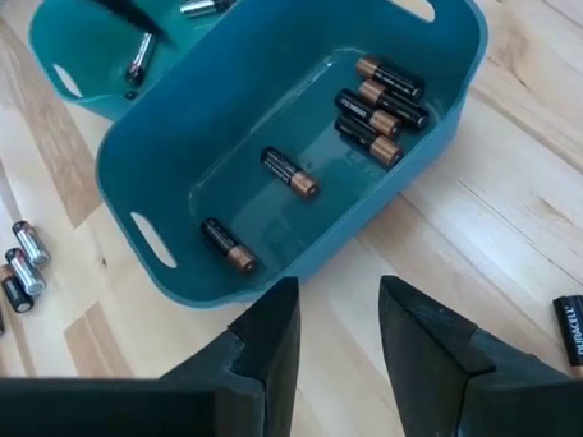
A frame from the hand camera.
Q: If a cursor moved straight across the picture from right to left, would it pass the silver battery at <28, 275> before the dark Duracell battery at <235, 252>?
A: No
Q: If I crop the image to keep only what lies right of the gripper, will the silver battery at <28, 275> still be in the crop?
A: No
